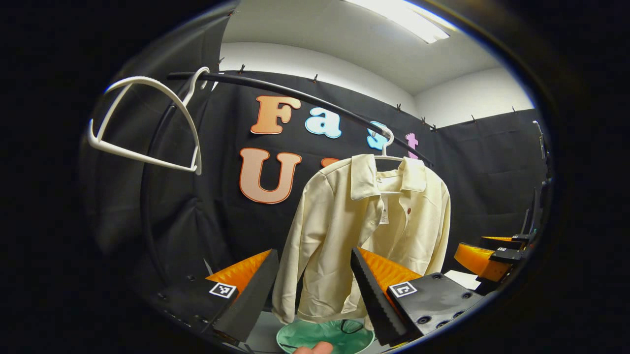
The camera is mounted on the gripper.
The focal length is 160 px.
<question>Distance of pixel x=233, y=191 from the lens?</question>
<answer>approximately 74.5 cm</answer>
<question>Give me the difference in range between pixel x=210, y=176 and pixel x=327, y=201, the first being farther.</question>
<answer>approximately 32.5 cm</answer>
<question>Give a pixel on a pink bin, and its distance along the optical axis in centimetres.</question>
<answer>I can't spot any pink bin.</answer>
